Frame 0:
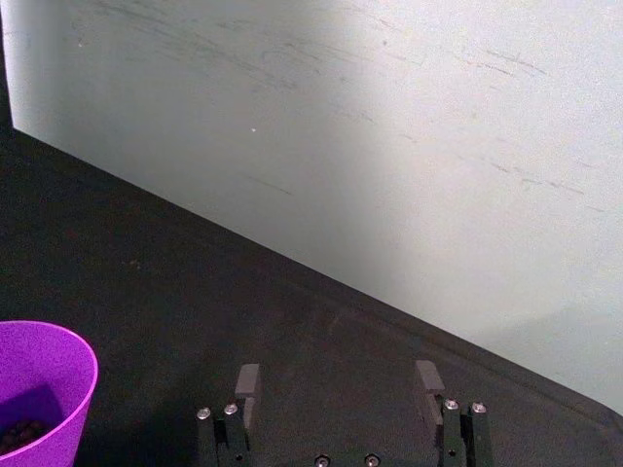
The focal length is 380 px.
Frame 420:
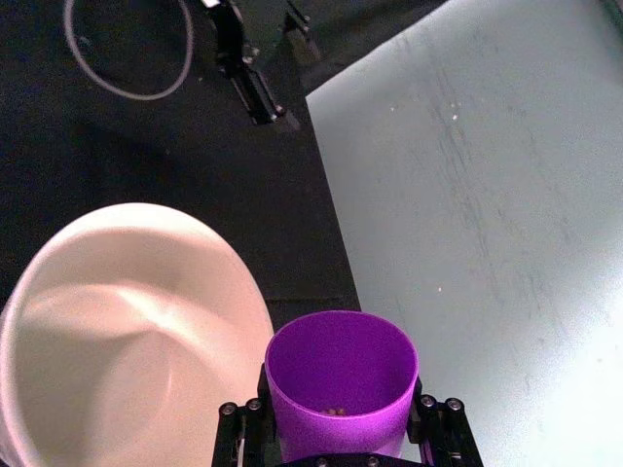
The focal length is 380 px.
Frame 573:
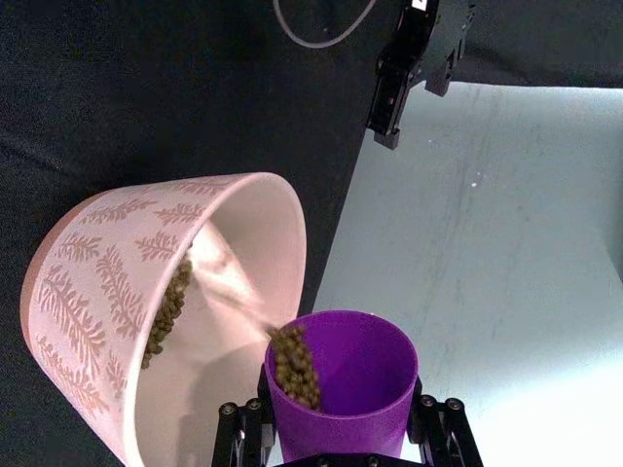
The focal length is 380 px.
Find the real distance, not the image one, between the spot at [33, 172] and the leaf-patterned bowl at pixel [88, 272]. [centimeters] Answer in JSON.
{"value_cm": 5.1}
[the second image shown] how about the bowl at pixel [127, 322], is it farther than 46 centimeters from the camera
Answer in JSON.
{"value": false}
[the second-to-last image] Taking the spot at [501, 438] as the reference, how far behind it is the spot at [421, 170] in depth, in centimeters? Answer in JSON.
{"value_cm": 13.7}
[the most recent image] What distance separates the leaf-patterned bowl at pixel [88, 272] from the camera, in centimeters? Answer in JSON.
{"value_cm": 12.9}
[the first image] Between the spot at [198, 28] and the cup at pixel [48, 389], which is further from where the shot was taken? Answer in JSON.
{"value": "spot at [198, 28]"}
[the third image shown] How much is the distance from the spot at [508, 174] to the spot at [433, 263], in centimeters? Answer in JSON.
{"value_cm": 24.5}
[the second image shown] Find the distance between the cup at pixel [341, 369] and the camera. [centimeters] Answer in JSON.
{"value_cm": 16.5}
